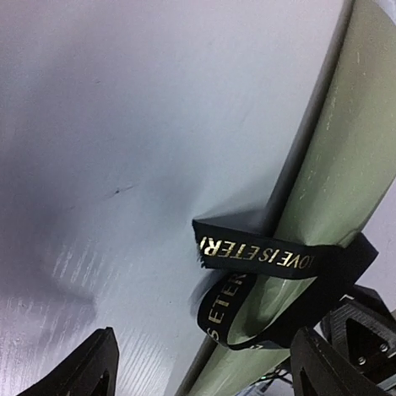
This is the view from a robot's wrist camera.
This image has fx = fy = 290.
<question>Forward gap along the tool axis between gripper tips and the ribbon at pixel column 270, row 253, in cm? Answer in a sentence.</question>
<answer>The axial distance from the jaws to the ribbon at pixel column 270, row 253 is 6.4 cm.</answer>
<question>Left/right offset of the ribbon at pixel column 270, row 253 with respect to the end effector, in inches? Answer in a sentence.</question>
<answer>Compared with the fingertips, the ribbon at pixel column 270, row 253 sits off to the side by 1.3 in right.</answer>
